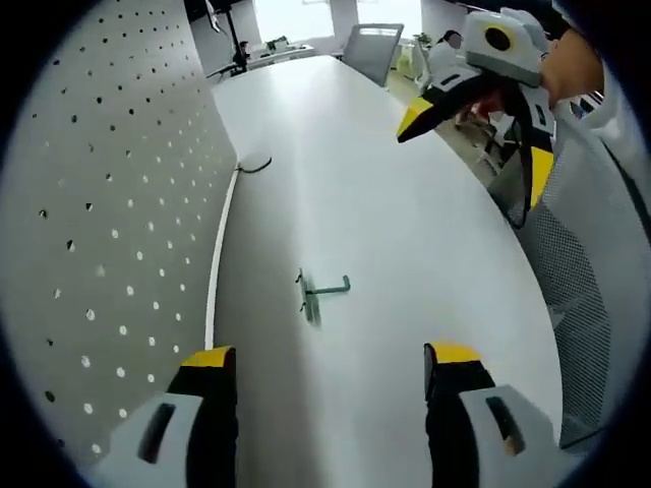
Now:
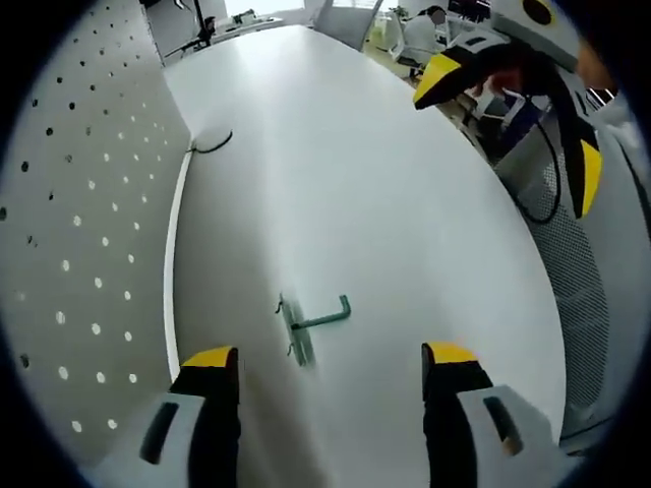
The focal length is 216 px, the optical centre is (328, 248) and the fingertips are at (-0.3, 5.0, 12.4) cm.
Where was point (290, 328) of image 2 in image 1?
[304, 292]
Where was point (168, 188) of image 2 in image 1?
[216, 200]
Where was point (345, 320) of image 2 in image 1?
[346, 293]
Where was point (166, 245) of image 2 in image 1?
[214, 252]
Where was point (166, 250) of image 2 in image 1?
[213, 257]
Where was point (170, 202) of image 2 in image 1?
[219, 214]
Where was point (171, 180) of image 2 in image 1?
[220, 193]
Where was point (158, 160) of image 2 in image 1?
[207, 172]
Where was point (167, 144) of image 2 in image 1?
[219, 162]
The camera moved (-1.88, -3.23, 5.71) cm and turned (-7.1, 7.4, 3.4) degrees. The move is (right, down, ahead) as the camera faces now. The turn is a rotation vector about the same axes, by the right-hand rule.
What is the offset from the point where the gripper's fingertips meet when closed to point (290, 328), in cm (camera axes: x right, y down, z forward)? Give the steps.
Match in image 1: (304, 292)
Lens distortion: small
Corrected for the turn = (304, 292) rotated by (7.1, -7.4, -3.4) degrees = (278, 267)
Shift in y = 267 - 328 = -61 px
Pixels from centre = 267 - 248 = 19 px
Depth = (focal length × move down - pixels from centre × move ahead) / shift = (216 × (-3.23) - 19 × 5.71) / (-61) = (-697.68 - 108.49) / (-61) = -806.17 / (-61) = 13.2 cm
Right of the camera ≈ -2.4 cm
Down from the camera ≈ 5.2 cm
Offset = (right, down, depth) - fingertips = (-2.4, 5.2, 13.2) - (-0.3, 5.0, 12.4) = (-2.1, 0.2, 0.8) cm
Would the fingertips close on that exact spot? maybe
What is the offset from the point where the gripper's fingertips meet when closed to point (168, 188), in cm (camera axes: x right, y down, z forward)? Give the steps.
Match in image 1: (216, 200)
Lens distortion: too large to triangulate
Depth by eye ≈ 15.9 cm
Right of the camera ≈ -15.3 cm
Down from the camera ≈ -5.7 cm
Offset = (right, down, depth) - fingertips = (-15.3, -5.7, 15.9) - (-0.3, 5.0, 12.4) = (-15.0, -10.7, 3.5) cm
Would the fingertips close on that exact spot? no
